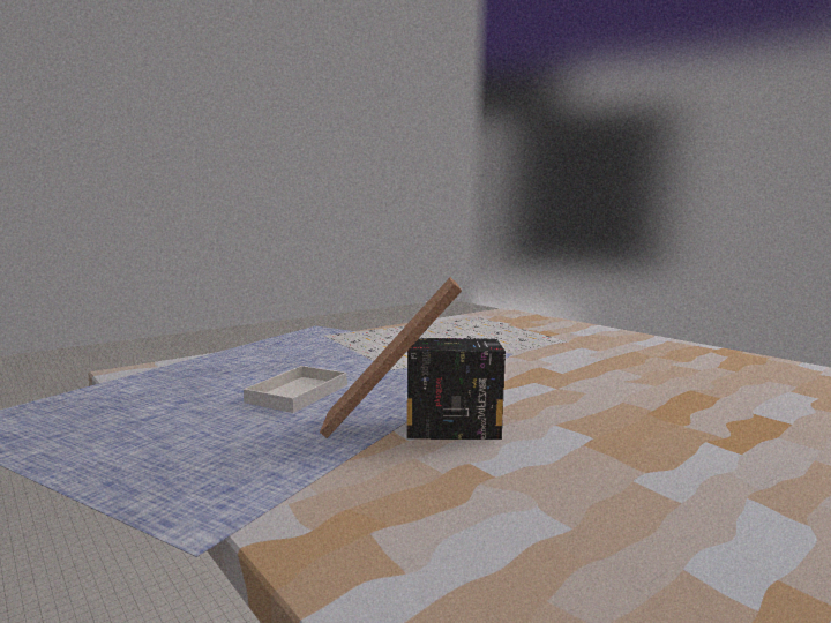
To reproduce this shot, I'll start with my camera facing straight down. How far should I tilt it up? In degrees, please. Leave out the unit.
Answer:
80
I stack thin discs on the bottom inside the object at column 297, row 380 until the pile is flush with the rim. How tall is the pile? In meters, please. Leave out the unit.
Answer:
0.012
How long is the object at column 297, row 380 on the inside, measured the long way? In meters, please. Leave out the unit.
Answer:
0.089
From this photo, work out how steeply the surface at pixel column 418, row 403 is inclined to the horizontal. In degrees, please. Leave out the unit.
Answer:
90
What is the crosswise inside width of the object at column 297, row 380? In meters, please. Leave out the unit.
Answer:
0.056
